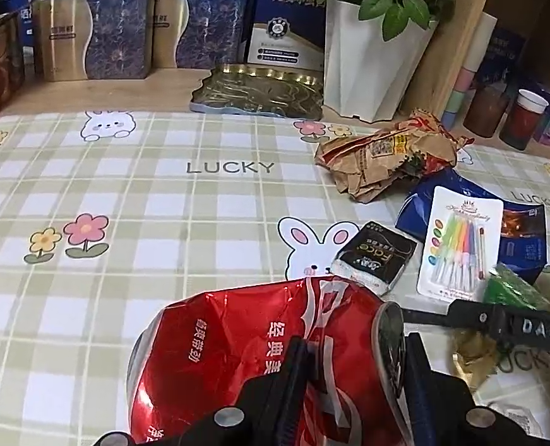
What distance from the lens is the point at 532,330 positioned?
0.163m

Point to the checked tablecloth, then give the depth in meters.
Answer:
(40, 279), 0.264 meters

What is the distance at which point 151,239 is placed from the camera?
0.313 meters

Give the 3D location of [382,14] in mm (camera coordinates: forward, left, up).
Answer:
(420, -121, 261)

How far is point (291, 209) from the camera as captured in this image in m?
0.363

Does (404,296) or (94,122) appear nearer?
(404,296)

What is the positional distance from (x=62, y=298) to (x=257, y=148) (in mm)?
270

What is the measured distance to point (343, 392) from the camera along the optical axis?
105mm

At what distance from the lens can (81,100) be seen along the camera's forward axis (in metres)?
0.571

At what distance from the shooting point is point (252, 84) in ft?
2.184

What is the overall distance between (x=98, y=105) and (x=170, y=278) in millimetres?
411

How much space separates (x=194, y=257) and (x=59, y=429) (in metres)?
0.167

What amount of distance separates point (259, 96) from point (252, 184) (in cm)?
29.7

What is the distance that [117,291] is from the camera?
0.268 metres

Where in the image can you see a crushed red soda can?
(242, 368)

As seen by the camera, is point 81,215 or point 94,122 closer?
point 81,215

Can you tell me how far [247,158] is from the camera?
1.392 ft

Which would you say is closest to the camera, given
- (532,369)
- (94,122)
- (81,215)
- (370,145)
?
(532,369)

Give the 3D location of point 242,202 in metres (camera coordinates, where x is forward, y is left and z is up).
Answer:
(0.363, 0.031, 0.019)
